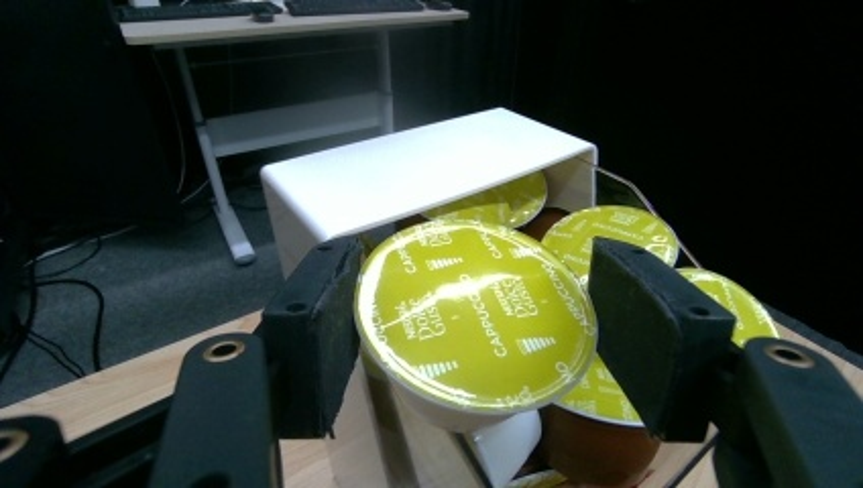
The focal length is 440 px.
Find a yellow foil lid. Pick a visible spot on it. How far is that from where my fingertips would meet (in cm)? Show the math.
Where the fingertips would meet: at (469, 273), depth ≈ 11.4 cm
Yellow foil lid: at (475, 310), depth ≈ 8.8 cm
Ahead = object depth − fingertip depth = 8.8 − 11.4 = -2.6 cm
Right of the fingertips ≈ -0.1 cm
Down from the fingertips ≈ 0.6 cm
Total distance = √(ahead² + right² + down²) = √((-2.6)² + (-0.1)² + 0.6²) = 2.7 cm
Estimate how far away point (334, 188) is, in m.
0.166
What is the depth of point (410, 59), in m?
1.959
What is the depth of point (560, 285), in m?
0.094
